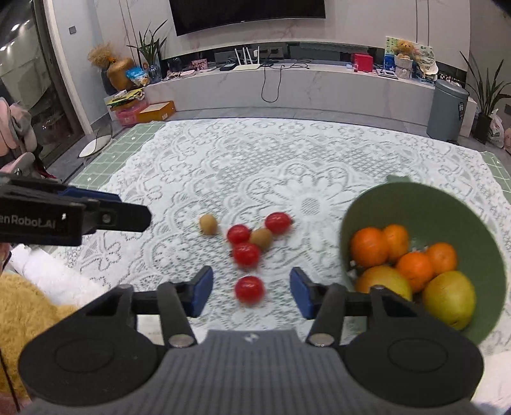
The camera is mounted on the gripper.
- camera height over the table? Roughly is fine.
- 24 centimetres.
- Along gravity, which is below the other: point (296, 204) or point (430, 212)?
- Point (296, 204).
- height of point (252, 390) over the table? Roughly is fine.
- 19 centimetres.
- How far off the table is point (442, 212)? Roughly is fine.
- 6 centimetres.
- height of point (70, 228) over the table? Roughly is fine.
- 19 centimetres.
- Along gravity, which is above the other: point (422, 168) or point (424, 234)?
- Point (424, 234).
